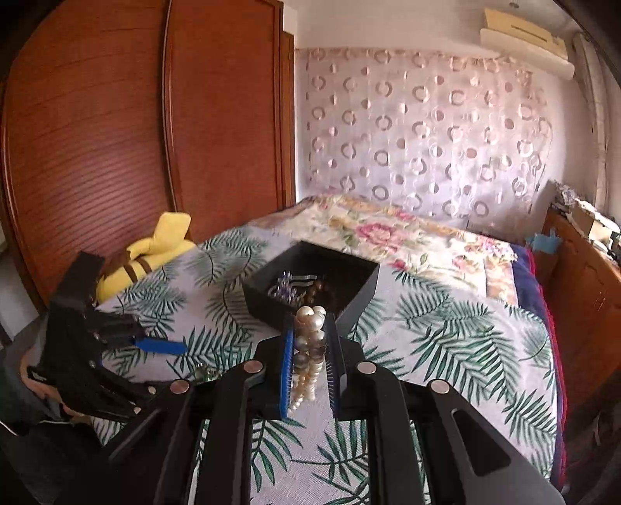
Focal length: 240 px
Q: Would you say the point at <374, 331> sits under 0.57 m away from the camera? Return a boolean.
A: True
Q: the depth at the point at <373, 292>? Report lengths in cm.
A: 31.8 cm.
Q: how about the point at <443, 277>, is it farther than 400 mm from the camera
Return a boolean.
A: True
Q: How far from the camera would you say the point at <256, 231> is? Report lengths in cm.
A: 53.5 cm.
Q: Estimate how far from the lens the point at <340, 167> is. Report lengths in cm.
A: 214.8 cm.
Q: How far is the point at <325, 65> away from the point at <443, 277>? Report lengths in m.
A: 2.121 m.
